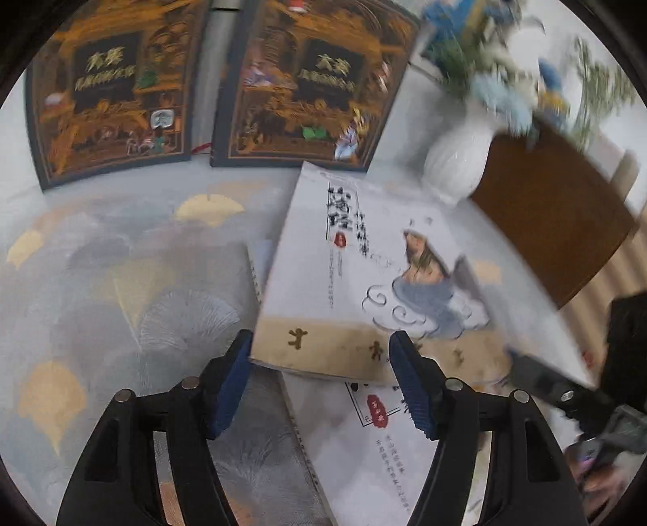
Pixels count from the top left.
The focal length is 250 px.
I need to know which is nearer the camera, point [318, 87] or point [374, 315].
point [374, 315]
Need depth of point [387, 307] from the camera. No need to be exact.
15 cm
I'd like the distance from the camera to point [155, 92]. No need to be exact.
14 cm
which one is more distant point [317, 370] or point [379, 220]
point [379, 220]
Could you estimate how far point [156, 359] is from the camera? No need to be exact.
10 cm
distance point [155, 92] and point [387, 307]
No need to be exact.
26 cm
